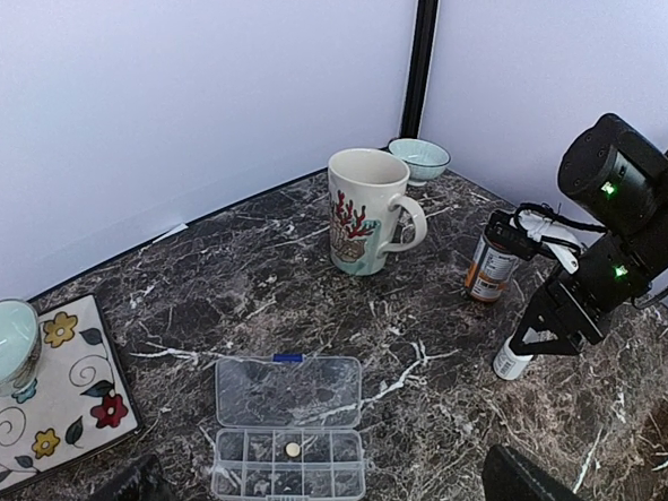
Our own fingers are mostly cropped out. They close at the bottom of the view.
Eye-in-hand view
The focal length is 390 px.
How far is the flowered plate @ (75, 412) from my fingertips?
=> 34.4 cm
